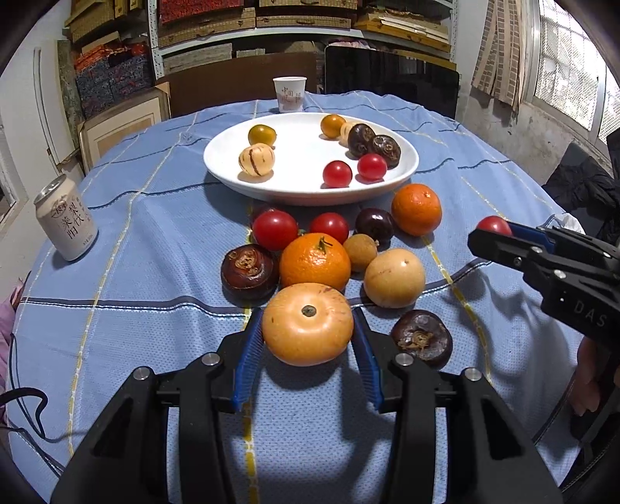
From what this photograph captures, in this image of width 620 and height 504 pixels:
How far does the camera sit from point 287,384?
0.122 meters

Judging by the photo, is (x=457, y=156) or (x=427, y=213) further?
(x=457, y=156)

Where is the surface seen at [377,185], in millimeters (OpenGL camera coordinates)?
(58, 57, -184)

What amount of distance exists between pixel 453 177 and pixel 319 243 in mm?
244

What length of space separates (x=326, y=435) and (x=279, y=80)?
567mm

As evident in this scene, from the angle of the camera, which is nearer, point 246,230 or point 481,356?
point 481,356

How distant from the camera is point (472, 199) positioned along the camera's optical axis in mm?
249

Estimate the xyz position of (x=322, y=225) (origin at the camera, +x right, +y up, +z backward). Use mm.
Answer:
(12, 22, -173)

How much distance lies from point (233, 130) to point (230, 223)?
0.571 feet

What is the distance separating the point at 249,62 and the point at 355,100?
84.5cm

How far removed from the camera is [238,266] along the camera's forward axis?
0.153m

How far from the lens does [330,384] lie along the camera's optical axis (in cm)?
12.2

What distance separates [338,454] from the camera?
0.092 m

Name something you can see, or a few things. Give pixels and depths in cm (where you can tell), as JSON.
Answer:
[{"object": "round tan-orange fruit", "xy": [308, 324], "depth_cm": 10.2}, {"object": "drink can", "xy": [66, 223]}, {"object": "pale round fruit", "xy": [394, 278], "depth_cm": 13.6}, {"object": "white plate", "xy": [295, 188]}, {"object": "paper cup", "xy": [290, 94], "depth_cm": 42.3}]

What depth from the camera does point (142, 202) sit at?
0.765ft

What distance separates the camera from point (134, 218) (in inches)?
8.60

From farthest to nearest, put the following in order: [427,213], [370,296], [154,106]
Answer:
1. [154,106]
2. [427,213]
3. [370,296]

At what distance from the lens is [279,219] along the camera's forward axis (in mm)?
158
